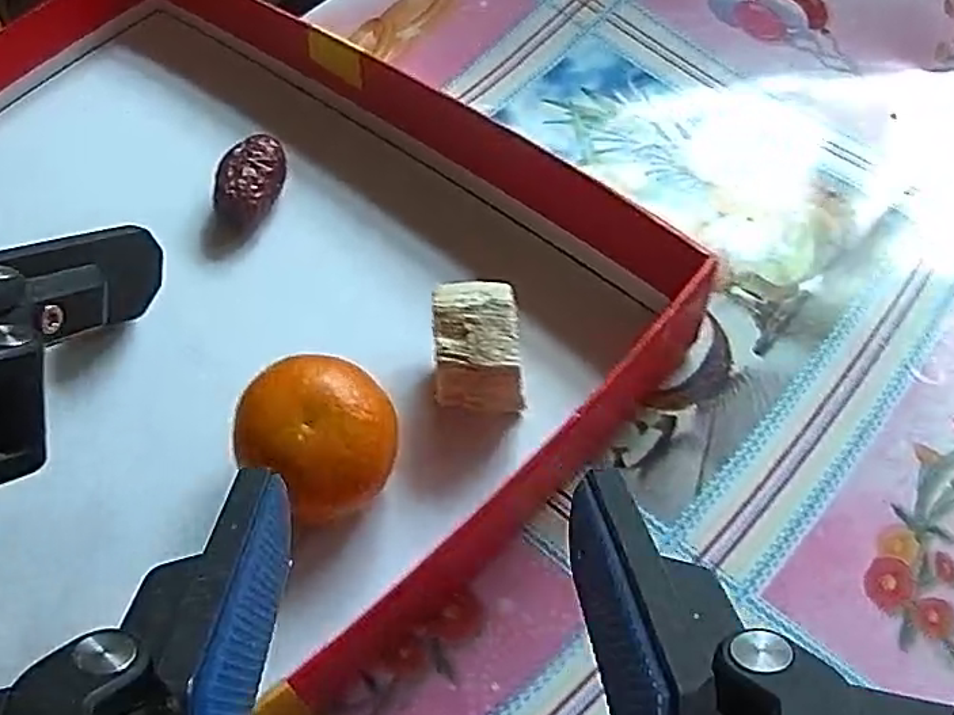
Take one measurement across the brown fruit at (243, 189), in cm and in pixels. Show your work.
Actual span ≈ 2.8 cm
Edge pixels: (227, 223), (270, 136)
Apparent span = √((270 − 227)² + (223 − 136)²) = 97 px
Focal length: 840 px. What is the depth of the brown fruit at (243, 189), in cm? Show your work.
Distance from the camera = focal length × actual span ÷ apparent span = 840 × 2.8 ÷ 97 = 24.2 cm
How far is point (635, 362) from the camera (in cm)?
16.2
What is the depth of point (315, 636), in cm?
15.8
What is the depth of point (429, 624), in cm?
16.2
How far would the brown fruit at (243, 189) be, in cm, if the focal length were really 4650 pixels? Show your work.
Distance from the camera = focal length × actual span ÷ apparent span = 4650 × 2.8 ÷ 97 = 134.2 cm
